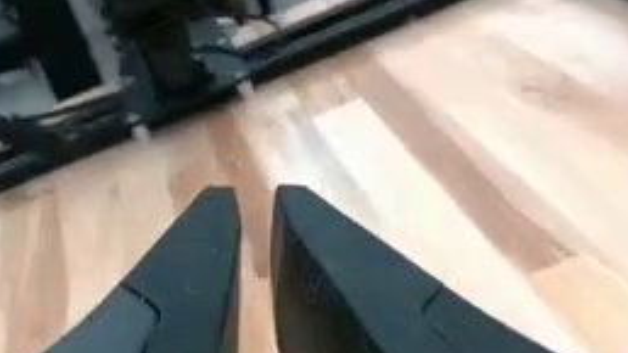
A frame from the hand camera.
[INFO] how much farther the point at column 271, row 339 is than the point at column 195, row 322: 0.376 m
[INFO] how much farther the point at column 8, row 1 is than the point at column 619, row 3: 0.439 m
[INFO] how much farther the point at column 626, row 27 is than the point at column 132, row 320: 0.585 m
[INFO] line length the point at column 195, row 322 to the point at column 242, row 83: 0.685 m
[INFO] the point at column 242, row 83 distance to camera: 0.745 m
